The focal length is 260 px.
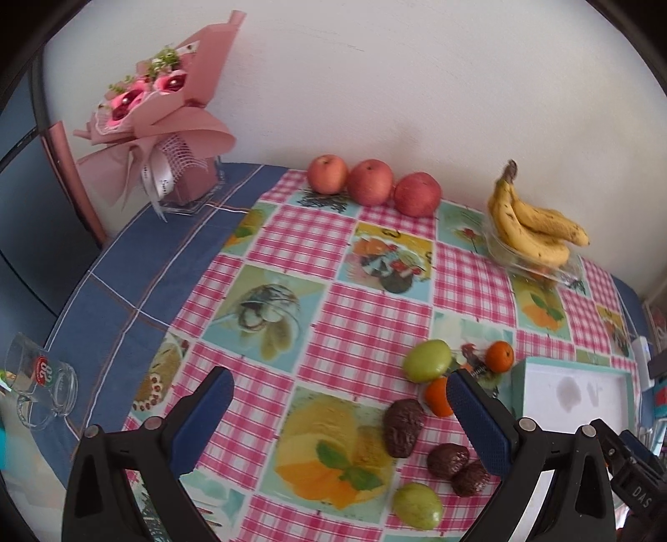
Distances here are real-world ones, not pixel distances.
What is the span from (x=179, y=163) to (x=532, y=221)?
519mm

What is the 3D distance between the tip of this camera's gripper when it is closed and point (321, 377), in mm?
127

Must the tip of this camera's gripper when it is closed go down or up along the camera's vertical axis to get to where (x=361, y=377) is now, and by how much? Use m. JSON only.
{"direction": "down", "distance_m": 0.050}

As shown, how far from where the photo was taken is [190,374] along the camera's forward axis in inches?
9.35

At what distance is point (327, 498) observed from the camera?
0.177m

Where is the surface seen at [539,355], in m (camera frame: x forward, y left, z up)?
(0.255, -0.267, -0.081)

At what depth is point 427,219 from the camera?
1.311 feet

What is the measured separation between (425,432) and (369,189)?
339mm

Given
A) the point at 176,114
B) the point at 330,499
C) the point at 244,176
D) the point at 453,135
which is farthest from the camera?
the point at 244,176

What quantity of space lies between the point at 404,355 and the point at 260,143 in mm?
488

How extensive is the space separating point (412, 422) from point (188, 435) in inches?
7.26

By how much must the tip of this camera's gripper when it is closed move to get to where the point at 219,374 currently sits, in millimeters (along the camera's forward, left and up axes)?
(-35, 50, 1)

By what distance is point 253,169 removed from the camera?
48.0 centimetres

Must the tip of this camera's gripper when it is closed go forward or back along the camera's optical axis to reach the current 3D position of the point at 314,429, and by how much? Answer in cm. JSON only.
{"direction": "forward", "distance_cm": 8.6}

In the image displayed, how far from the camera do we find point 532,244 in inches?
11.00

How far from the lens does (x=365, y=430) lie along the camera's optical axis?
0.218 m

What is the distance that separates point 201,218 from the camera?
0.384m

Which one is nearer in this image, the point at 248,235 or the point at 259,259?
the point at 259,259

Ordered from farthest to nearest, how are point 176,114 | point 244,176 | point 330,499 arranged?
point 244,176 → point 176,114 → point 330,499

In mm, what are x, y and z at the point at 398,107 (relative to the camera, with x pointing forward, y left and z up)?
(339, -102, 313)

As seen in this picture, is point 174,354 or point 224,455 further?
point 174,354

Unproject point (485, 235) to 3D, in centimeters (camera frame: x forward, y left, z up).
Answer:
(33.0, -22.1, 8.7)

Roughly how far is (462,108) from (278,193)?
353 mm

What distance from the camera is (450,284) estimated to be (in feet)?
1.027

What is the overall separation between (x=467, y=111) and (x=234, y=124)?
1.495 ft

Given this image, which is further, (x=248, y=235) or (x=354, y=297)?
(x=248, y=235)

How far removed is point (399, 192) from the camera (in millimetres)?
372
